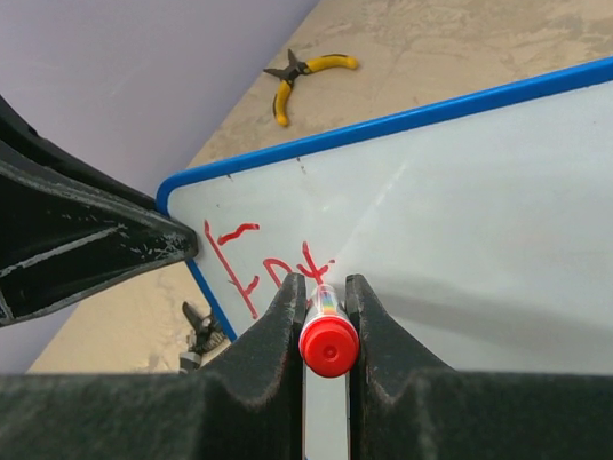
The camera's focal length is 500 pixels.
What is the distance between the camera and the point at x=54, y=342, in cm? around 59.0 centimetres
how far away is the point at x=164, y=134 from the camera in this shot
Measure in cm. around 63.9 centimetres
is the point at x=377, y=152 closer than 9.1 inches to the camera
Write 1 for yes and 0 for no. 1
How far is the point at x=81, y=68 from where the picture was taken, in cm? around 56.1 centimetres
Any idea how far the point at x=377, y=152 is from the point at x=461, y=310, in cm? around 7.1 centimetres
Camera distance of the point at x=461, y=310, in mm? around 190 millimetres
